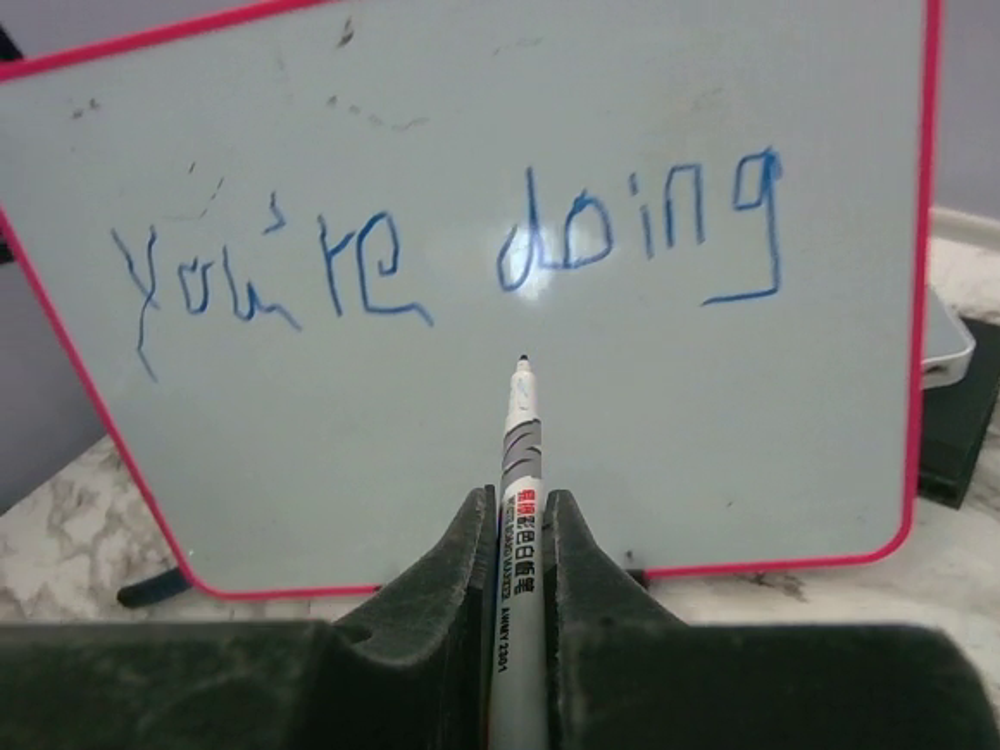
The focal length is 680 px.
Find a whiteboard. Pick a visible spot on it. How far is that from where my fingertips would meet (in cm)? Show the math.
Where the fingertips would meet: at (530, 507), depth ~ 14.9 cm
Whiteboard: at (300, 223), depth ~ 30.9 cm
Ahead = object depth - fingertip depth = 30.9 - 14.9 = 16.0 cm
Right of the fingertips ~ -11.2 cm
Down from the fingertips ~ -10.9 cm
Straight-line distance = sqrt(ahead**2 + right**2 + down**2) = sqrt(16.0**2 + (-11.2)**2 + (-10.9)**2) = 22.4 cm
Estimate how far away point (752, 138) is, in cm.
26.6
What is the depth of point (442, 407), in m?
0.340
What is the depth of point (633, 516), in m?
0.352
